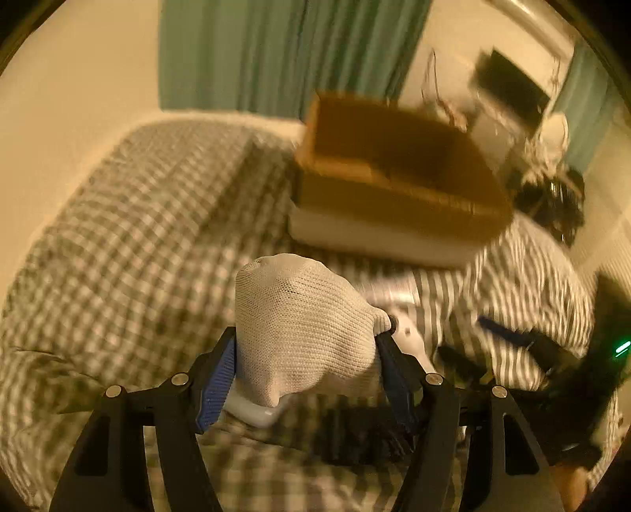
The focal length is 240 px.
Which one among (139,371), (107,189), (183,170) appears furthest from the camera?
(183,170)

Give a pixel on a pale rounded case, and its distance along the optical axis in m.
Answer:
(252,409), 0.152 m

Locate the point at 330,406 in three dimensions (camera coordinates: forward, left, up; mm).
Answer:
(174, -19, -110)

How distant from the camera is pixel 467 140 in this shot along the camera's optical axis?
24.8 cm

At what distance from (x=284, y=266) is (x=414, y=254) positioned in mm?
172

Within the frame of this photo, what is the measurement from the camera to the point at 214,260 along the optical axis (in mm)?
223

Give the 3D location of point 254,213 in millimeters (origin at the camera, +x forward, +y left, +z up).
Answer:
(268, 59, 65)

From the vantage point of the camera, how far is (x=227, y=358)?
93mm

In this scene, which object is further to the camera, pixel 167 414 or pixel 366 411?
pixel 366 411

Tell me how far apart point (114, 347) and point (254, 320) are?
0.177 meters

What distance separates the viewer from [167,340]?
0.184 metres

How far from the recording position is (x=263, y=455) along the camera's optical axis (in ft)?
0.405

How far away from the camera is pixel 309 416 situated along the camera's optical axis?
16.7 cm

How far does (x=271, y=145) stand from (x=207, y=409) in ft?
1.216

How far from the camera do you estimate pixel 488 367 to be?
178mm

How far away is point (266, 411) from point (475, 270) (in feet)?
0.967

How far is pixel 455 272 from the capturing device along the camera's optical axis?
0.261 meters

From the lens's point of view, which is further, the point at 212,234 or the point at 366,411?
the point at 212,234

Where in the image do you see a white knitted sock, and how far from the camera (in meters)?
(304,327), 0.098 meters
